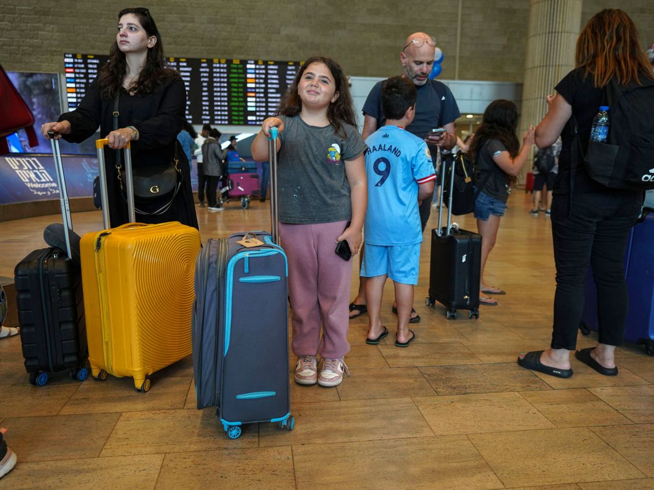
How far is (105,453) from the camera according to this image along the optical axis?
1.67 metres

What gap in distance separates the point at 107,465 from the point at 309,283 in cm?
103

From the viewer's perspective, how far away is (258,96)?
13.1m

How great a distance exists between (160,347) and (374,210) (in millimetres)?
1293

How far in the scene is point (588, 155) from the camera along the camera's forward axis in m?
2.15

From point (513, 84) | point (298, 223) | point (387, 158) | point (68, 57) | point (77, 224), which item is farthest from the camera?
point (513, 84)

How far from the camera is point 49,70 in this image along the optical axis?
14.2 meters

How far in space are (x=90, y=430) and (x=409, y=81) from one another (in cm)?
231

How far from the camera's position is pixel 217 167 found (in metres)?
9.94

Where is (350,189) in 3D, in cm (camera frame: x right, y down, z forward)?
(10, -24, 215)

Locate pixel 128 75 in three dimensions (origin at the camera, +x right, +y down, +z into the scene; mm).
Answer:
(-949, -813, 2331)

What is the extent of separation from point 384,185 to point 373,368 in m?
0.96

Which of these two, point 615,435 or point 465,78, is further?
point 465,78

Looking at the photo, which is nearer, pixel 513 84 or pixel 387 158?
pixel 387 158

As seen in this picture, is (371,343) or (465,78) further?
(465,78)

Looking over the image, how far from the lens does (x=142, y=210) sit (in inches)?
94.7

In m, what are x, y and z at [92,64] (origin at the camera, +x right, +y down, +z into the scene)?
(-5.76, -4.44, 11.94)

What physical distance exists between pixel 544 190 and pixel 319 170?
926 centimetres

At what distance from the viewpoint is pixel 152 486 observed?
1.50 m

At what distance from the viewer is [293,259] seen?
216 centimetres

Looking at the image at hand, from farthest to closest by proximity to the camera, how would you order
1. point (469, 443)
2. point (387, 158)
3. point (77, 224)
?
1. point (77, 224)
2. point (387, 158)
3. point (469, 443)

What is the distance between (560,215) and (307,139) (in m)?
1.25

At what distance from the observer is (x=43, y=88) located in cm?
1208
